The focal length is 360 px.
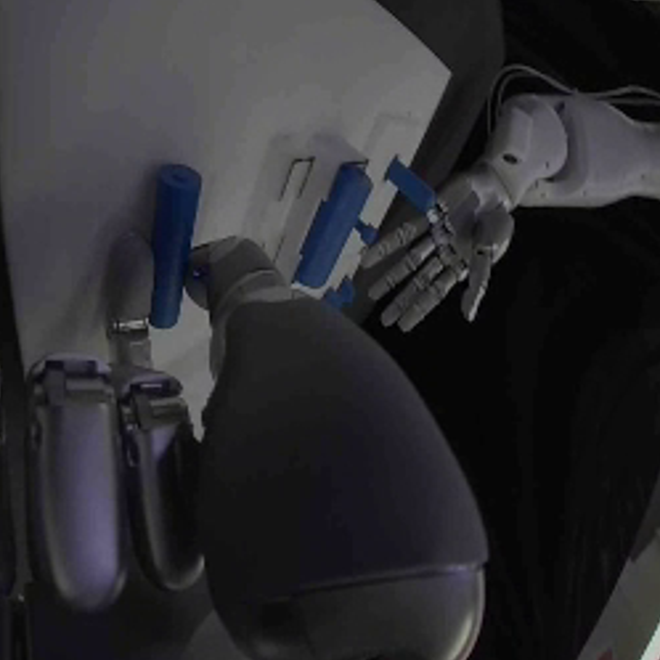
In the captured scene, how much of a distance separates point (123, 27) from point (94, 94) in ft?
0.055

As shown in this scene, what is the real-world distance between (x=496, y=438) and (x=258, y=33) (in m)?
0.977

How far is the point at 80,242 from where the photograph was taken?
94 millimetres

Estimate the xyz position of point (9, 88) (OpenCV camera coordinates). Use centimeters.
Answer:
(-6.8, -4.6, 5.1)

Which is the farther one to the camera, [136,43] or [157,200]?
[157,200]

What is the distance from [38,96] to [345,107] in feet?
0.567

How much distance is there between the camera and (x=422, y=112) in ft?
1.125

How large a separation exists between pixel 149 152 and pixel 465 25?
0.371 meters

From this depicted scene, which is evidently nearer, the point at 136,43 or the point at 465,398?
the point at 136,43

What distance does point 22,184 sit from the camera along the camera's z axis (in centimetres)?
6.6

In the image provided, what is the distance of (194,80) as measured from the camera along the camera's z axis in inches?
3.97

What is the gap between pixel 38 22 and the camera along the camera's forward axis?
0.049 metres

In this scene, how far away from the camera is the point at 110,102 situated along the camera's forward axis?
3.07 inches

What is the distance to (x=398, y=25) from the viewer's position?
0.671 feet

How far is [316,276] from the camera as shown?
8.54 inches

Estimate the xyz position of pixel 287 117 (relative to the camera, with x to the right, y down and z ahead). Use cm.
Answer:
(-1.6, -7.9, 15.7)

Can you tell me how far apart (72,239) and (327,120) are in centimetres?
14.8

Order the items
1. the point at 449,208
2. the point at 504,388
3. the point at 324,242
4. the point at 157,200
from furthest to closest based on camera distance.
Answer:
the point at 504,388, the point at 449,208, the point at 324,242, the point at 157,200

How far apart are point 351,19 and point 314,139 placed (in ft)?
0.181

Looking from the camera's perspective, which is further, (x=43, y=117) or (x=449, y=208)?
(x=449, y=208)

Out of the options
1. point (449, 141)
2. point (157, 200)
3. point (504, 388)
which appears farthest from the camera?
point (504, 388)

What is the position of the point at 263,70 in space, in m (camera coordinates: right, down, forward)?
(-0.021, -0.082, 0.126)

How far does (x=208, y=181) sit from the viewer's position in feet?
0.435
